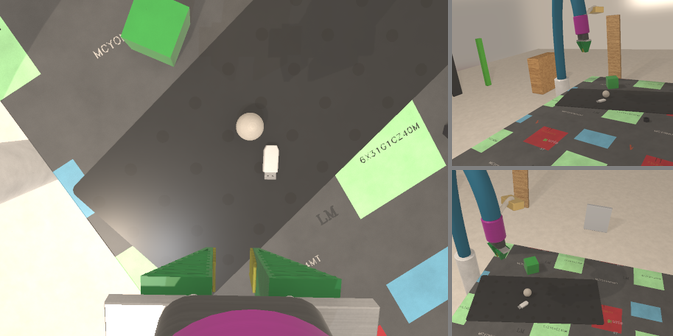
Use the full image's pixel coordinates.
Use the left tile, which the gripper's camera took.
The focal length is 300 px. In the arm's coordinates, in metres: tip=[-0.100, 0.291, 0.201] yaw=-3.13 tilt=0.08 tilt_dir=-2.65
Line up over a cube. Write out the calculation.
Cube: at (156, 26)
Where the gripper would land: (211, 181)
Error right in the picture ≈ -0.058 m
Error up in the picture ≈ 0.167 m
Picture right, in the arm's axes = (cos(yaw), sin(yaw)) = (cos(-3.13), sin(-3.13)) = (-1.000, -0.012)
Picture up, in the arm's axes = (-sin(yaw), cos(yaw)) = (0.012, -1.000)
Move = error right * picture right + error up * picture up = -0.058 * (-1.000, -0.012) + 0.167 * (0.012, -1.000) = (0.060, -0.166) m
Target = tip + move = (-0.100, 0.291) + (0.060, -0.166) = (-0.040, 0.125) m
Distance to move = sqrt(0.060^2 + (-0.166)^2) = 0.177 m
Lined up to begin with (within 0.02 m)? 0.177 >= 0.02, so no
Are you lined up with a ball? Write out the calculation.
Ball: at (250, 126)
Where the gripper would land: (211, 181)
Error right in the picture ≈ 0.041 m
Error up in the picture ≈ 0.069 m
Picture right, in the arm's axes = (cos(yaw), sin(yaw)) = (cos(-3.13), sin(-3.13)) = (-1.000, -0.012)
Picture up, in the arm's axes = (-sin(yaw), cos(yaw)) = (0.012, -1.000)
Move = error right * picture right + error up * picture up = 0.041 * (-1.000, -0.012) + 0.069 * (0.012, -1.000) = (-0.040, -0.069) m
Target = tip + move = (-0.100, 0.291) + (-0.040, -0.069) = (-0.140, 0.222) m
Distance to move = sqrt((-0.040)^2 + (-0.069)^2) = 0.080 m
Lined up (within 0.02 m)? 0.080 >= 0.02, so no
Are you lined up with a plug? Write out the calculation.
Plug: at (270, 161)
Where the gripper would land: (211, 181)
Error right in the picture ≈ 0.071 m
Error up in the picture ≈ 0.025 m
Picture right, in the arm's axes = (cos(yaw), sin(yaw)) = (cos(-3.13), sin(-3.13)) = (-1.000, -0.012)
Picture up, in the arm's axes = (-sin(yaw), cos(yaw)) = (0.012, -1.000)
Move = error right * picture right + error up * picture up = 0.071 * (-1.000, -0.012) + 0.025 * (0.012, -1.000) = (-0.071, -0.026) m
Target = tip + move = (-0.100, 0.291) + (-0.071, -0.026) = (-0.171, 0.265) m
Distance to move = sqrt((-0.071)^2 + (-0.026)^2) = 0.076 m
Lined up (within 0.02 m)? 0.076 >= 0.02, so no
